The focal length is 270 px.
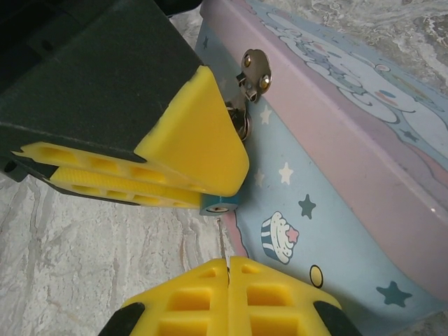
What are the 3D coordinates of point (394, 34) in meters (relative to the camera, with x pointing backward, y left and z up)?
(-0.289, -0.181, 0.143)

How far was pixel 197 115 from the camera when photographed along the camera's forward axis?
7.7 cm

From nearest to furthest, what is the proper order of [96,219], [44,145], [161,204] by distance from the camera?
[44,145] → [161,204] → [96,219]

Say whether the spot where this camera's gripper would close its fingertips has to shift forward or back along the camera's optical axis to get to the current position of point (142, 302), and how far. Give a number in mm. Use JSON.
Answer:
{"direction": "back", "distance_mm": 29}

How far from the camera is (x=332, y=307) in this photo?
61 mm

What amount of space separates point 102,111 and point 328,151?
0.062 meters

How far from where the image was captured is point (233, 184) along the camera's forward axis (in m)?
0.092

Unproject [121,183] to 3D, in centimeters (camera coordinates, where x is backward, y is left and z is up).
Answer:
(-10.1, 3.8, -0.5)

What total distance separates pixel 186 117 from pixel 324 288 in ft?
0.204

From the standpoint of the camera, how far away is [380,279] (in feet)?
0.215

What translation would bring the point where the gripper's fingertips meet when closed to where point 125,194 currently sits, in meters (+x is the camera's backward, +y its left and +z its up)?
(-0.019, 0.042, 0.024)

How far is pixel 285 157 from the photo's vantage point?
3.74 inches

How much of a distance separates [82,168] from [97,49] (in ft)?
0.112

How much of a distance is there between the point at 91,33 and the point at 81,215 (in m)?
0.229

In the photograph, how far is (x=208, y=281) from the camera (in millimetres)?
74

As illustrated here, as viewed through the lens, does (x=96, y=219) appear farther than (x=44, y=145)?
Yes

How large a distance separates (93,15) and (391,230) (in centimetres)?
9.4

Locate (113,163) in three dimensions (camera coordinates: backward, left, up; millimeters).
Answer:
(-81, 33, 1)

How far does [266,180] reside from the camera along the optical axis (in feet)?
0.335

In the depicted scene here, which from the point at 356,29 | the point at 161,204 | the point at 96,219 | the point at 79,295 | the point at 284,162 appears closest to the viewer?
the point at 284,162

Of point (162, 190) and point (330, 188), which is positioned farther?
point (162, 190)

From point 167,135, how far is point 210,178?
0.020m

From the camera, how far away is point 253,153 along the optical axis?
4.25 inches

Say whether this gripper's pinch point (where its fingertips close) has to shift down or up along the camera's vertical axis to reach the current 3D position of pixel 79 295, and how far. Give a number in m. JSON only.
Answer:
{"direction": "down", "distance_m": 0.064}

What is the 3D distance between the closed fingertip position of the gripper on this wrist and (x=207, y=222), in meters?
0.125

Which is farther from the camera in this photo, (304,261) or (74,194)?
(74,194)

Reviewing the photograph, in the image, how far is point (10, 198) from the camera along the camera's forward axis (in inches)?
11.97
